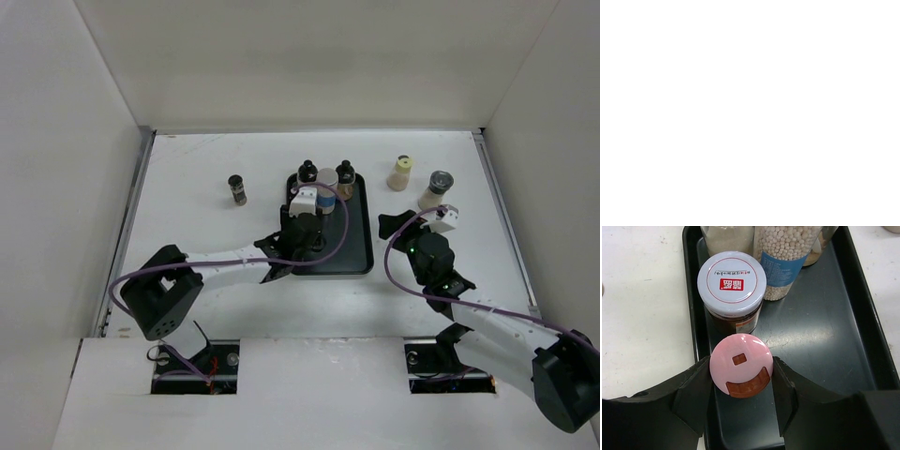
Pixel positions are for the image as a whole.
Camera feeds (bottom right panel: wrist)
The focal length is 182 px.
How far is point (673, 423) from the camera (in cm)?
7.6
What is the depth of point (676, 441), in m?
0.080
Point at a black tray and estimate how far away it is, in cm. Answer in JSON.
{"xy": [821, 347], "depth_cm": 24.8}
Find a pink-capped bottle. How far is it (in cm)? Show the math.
Pixel: (740, 361)
Endpoints: (741, 334), (741, 398)
Size in pixels = 398 - 334 = 64 px
Physical size ≈ 4.6 cm
Depth = focal length · physical size / size in pixels = 182 · 4.6 / 64 = 13.1 cm
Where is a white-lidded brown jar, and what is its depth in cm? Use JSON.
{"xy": [731, 284], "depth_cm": 15.9}
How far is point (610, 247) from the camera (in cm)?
26.9
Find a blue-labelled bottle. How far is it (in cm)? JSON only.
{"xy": [781, 264], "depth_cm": 17.6}
